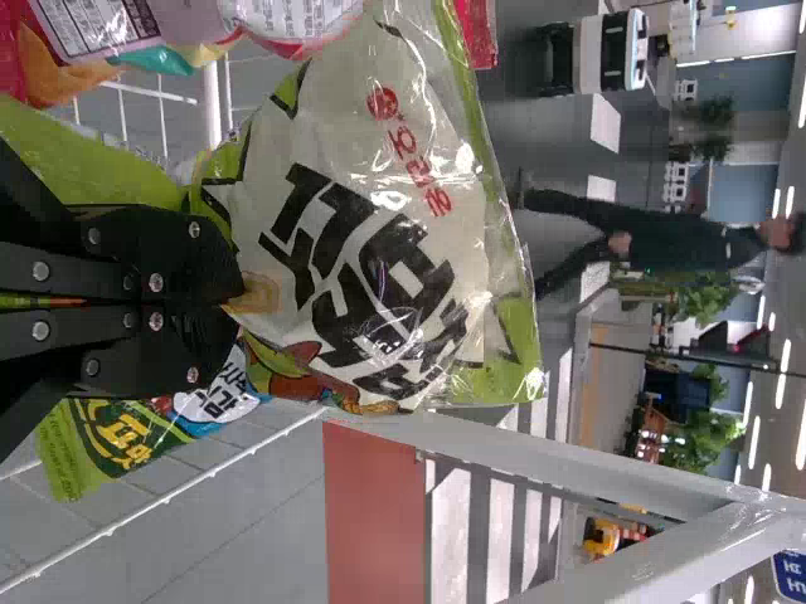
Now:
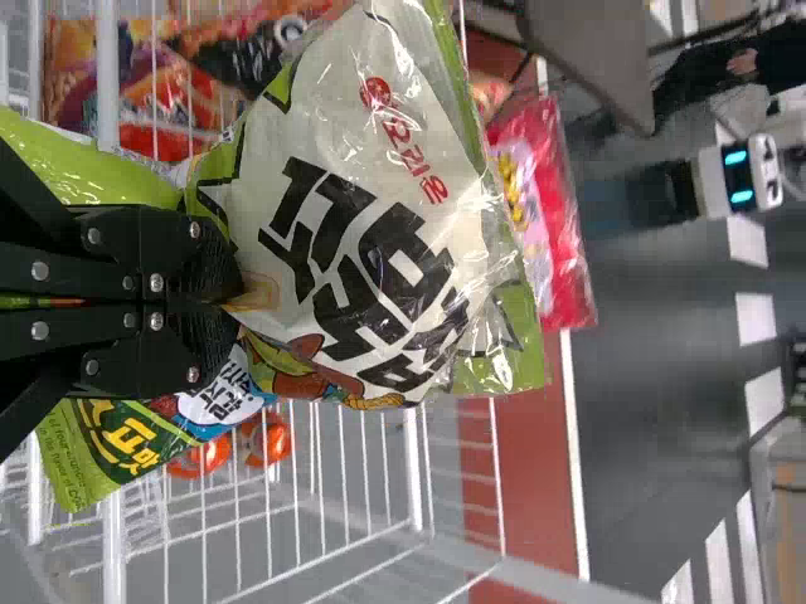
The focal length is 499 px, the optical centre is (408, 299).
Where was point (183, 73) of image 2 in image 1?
out of view
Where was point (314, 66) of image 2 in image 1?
moved
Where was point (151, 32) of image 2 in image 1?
out of view
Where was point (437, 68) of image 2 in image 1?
moved
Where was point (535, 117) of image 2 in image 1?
out of view
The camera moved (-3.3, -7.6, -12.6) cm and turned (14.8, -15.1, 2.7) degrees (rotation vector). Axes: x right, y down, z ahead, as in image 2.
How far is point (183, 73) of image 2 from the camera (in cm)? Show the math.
Same point in image 1: out of view, so can't triangulate
Depth ≈ 48.8 cm
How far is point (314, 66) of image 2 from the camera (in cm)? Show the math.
Same point in image 1: it moved, so can't triangulate
Depth ≈ 14.8 cm
